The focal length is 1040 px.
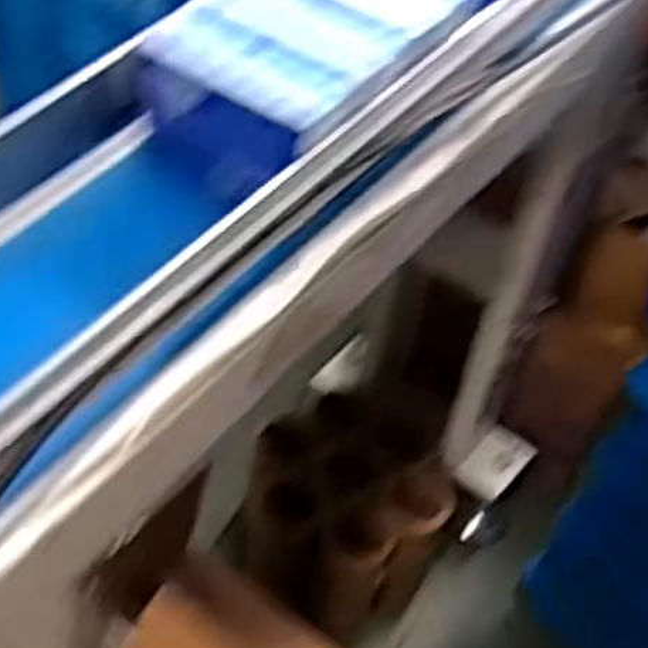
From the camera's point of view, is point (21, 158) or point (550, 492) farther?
point (550, 492)

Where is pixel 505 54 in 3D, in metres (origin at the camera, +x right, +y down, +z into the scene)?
(0.137, -0.204, 0.819)

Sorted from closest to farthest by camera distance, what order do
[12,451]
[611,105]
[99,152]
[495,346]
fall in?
[12,451]
[99,152]
[611,105]
[495,346]

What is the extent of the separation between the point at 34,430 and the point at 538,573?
1121 mm

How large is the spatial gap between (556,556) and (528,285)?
1.396ft

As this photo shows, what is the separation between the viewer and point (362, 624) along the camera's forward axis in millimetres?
1362

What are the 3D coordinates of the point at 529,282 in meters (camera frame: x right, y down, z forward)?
(0.246, -0.048, 1.276)

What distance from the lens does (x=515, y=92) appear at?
0.84 metres

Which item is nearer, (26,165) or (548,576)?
(26,165)

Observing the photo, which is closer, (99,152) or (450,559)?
(99,152)

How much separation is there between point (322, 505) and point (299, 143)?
80.1 centimetres

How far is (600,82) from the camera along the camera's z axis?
1.03 m

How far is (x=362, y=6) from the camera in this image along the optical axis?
0.74 m

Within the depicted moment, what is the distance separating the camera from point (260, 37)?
69.7 cm

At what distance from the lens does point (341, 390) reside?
5.049 feet

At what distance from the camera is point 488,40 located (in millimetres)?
797

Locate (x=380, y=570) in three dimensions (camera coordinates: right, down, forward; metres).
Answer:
(0.075, 0.326, 1.361)

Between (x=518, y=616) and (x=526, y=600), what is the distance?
0.107ft

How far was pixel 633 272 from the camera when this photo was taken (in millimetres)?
1524

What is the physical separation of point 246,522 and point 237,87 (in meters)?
0.90

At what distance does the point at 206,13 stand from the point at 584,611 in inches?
41.64

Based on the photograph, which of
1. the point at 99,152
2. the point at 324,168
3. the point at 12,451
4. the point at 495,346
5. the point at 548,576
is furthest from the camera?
the point at 548,576

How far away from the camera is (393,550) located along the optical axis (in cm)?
137.5
